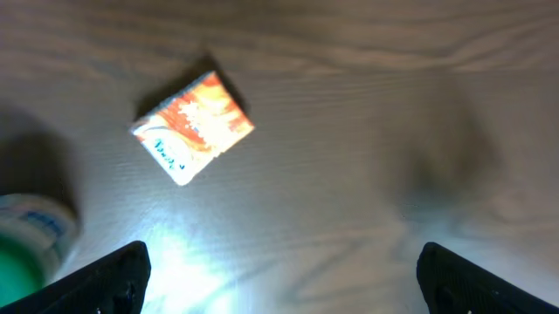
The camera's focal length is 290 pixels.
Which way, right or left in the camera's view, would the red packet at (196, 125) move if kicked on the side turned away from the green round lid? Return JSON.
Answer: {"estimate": "left"}
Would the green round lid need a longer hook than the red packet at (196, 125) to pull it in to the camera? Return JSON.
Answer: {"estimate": "no"}
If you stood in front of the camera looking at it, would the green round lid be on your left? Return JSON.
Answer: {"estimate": "no"}
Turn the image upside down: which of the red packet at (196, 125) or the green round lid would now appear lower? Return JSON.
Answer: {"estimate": "the red packet"}
